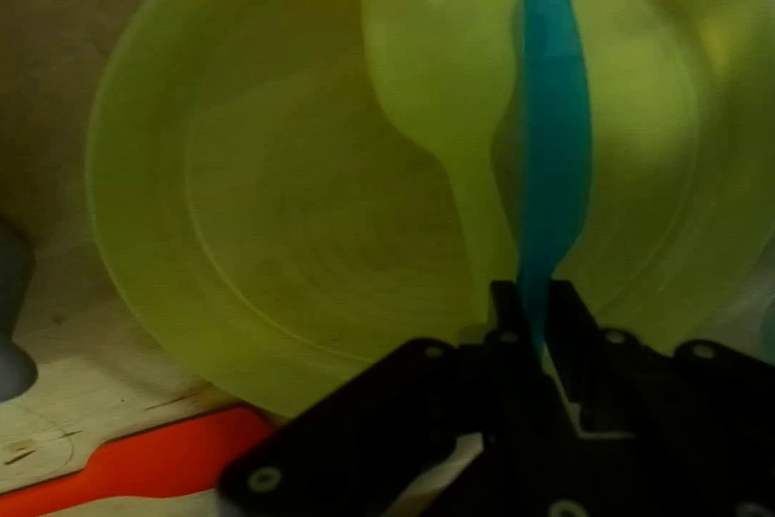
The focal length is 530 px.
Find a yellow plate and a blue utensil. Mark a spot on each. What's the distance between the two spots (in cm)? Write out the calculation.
Yellow plate: at (135, 187), depth ≈ 14.0 cm
Blue utensil: at (554, 159), depth ≈ 14.5 cm
Gap across the image ≈ 11.3 cm
Depth gap = 14.5 - 14.0 = 0.5 cm
Straight-line distance = √(gap across the image² + depth gap²) = √(11.3² + 0.5²) = 11.3 cm
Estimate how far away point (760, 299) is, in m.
0.21
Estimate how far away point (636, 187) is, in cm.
16.2
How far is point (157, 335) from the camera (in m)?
0.16
